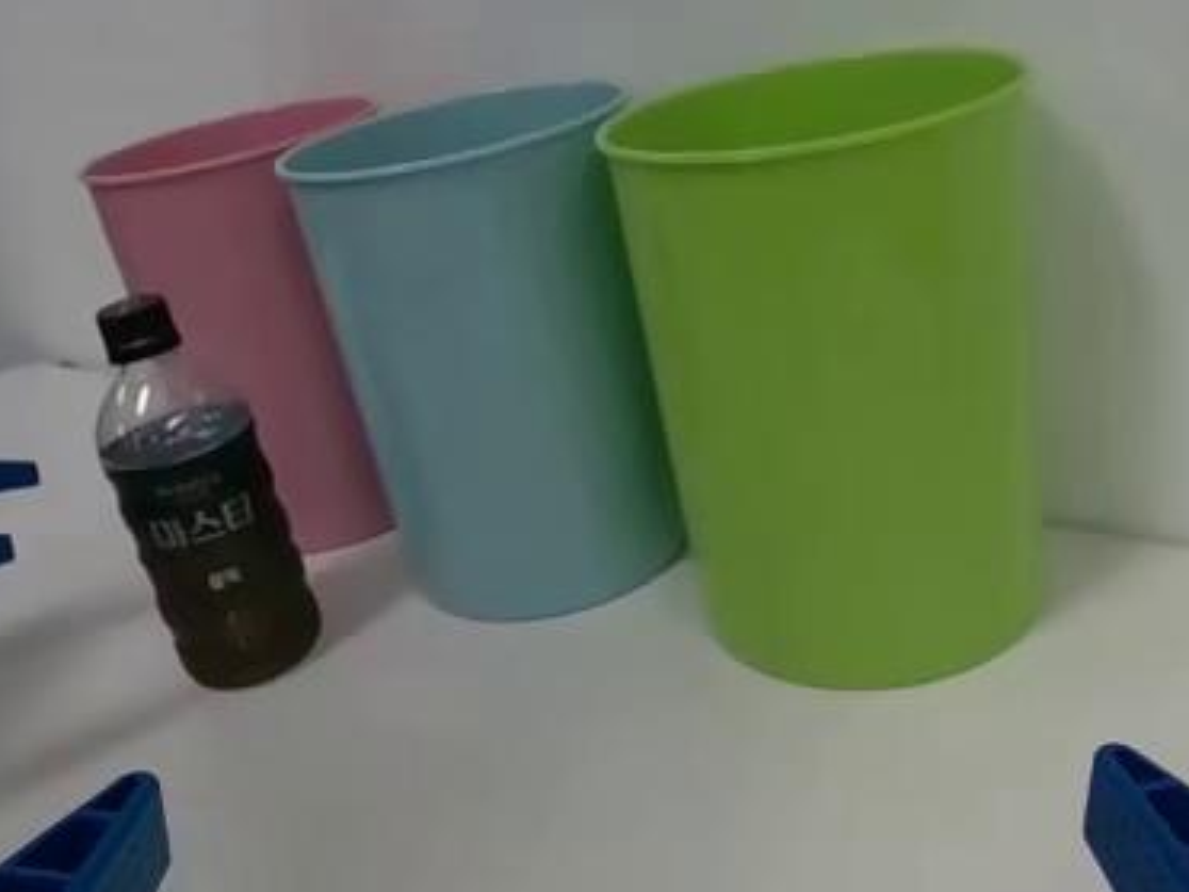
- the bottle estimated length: 184 millimetres
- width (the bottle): 65 millimetres
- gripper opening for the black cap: 30 millimetres
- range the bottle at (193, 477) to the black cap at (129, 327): 70 millimetres
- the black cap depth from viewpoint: 538 millimetres
